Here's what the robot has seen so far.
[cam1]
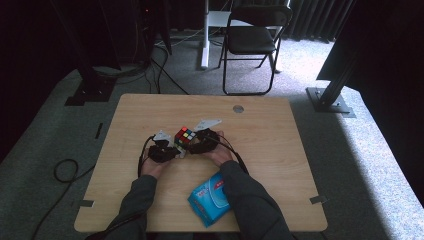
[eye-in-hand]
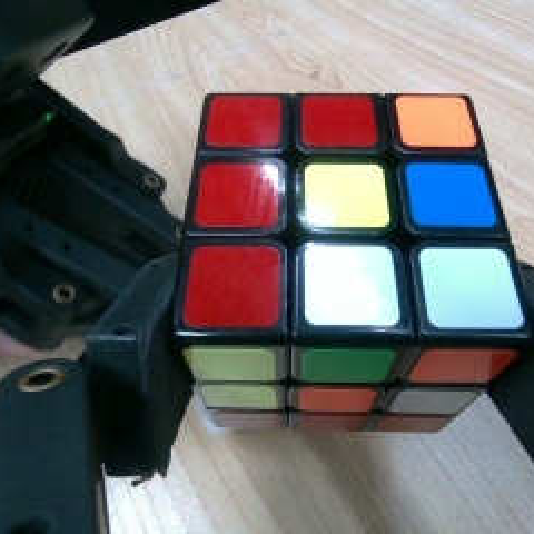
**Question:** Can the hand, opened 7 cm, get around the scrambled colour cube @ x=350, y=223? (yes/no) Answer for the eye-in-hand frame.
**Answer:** Yes

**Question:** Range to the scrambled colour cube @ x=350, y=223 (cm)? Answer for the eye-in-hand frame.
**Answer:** The camera is 8 cm from the scrambled colour cube @ x=350, y=223.

